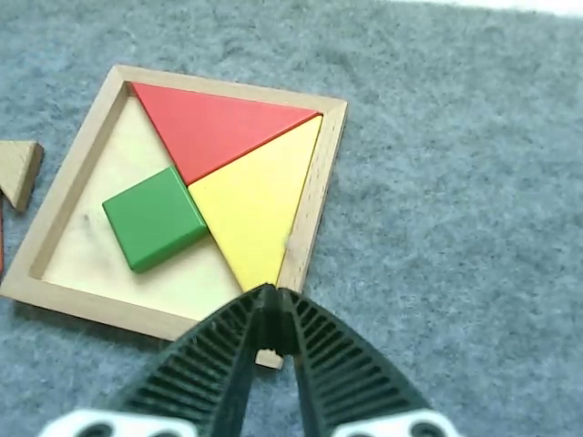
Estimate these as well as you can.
The green square is where the yellow triangle at pixel (256, 209) has to end up. Which way does it move, left or right?
A. right
B. left
B
the spot where the green square at pixel (153, 218) is: what camera-relative move (left/right, up/down, forward/back) gets the tan triangle at pixel (16, 169) there?
A. right 3 inches, up 1 inch, back 1 inch
B. left 3 inches, down 1 inch, back 1 inch
C. right 3 inches, down 1 inch, back 1 inch
D. left 3 inches, up 1 inch, back 1 inch
C
The red triangle at pixel (214, 123) remains still. In the picture, must the green square travel down or up to get to it?
A. down
B. up
B
Determine if the red triangle at pixel (214, 123) sits right or left of the tan triangle at pixel (16, 169) in the picture.
A. right
B. left
A
Estimate the width of the green square: is it above 0.7 inches?
A. No
B. Yes
B
In the photo, is the tan triangle at pixel (16, 169) right or left of the square wooden tray at pixel (325, 177)?
A. right
B. left
B
